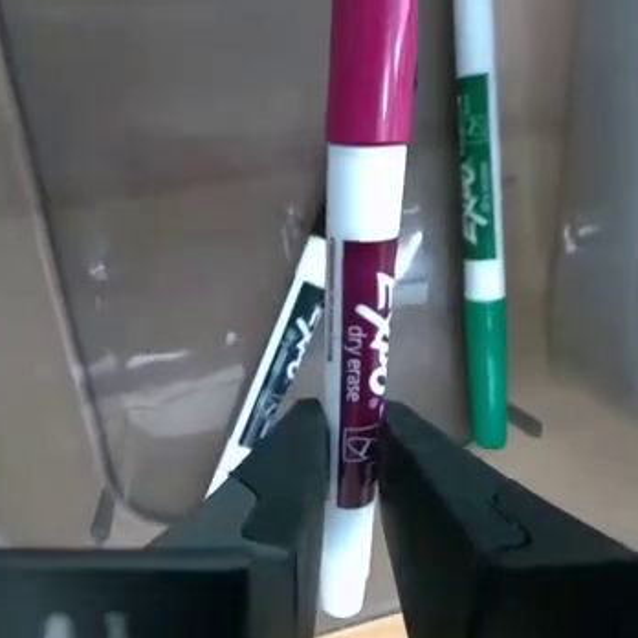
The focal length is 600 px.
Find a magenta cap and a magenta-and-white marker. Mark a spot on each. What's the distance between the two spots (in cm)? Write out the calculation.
Magenta cap: at (376, 66), depth ≈ 7.3 cm
Magenta-and-white marker: at (367, 231), depth ≈ 8.1 cm
Gap in the image plane ≈ 1.9 cm
Depth gap = 8.1 − 7.3 = 0.8 cm
Total distance = √(gap in the image plane² + depth gap²) = √(1.9² + 0.8²) = 2.1 cm
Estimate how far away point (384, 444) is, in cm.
9.6
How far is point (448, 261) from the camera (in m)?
0.173
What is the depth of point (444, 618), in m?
0.071
